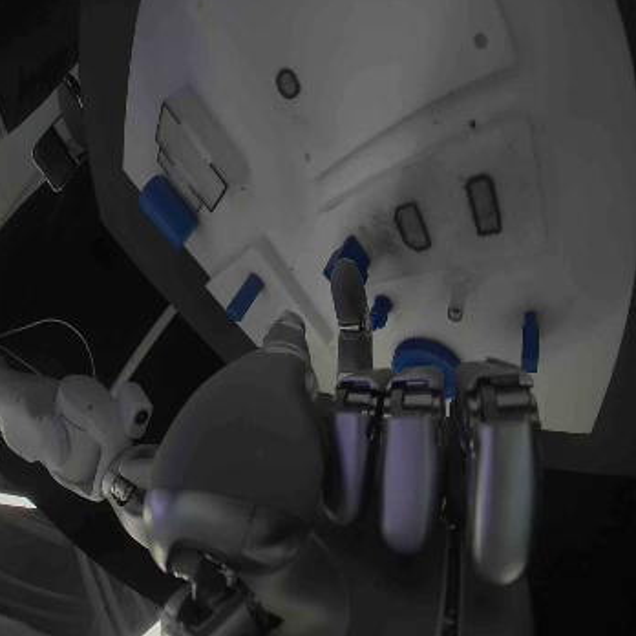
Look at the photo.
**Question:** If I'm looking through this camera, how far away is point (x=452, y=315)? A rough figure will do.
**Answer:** 129 mm

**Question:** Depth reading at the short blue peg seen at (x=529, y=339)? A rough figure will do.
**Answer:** 104 mm

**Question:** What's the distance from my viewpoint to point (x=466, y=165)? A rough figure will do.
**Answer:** 84 mm

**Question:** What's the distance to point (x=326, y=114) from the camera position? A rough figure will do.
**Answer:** 102 mm

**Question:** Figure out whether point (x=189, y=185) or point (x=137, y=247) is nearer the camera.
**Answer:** point (x=189, y=185)

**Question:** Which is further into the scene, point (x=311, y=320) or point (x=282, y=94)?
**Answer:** point (x=311, y=320)

